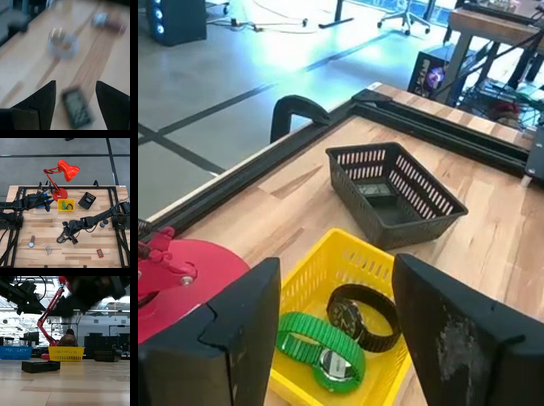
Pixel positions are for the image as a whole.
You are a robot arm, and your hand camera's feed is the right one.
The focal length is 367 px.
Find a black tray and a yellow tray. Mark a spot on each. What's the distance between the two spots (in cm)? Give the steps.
Black tray: at (396, 193), depth ≈ 49.5 cm
Yellow tray: at (341, 276), depth ≈ 36.3 cm
Offset in the image plane ≈ 12.4 cm
Depth offset = 49.5 − 36.3 = 13.2 cm
Distance = √(offset in the image plane² + depth offset²) = √(12.4² + 13.2²) = 18.1 cm
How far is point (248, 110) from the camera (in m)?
2.492
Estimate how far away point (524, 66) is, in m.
2.637
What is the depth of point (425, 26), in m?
4.482
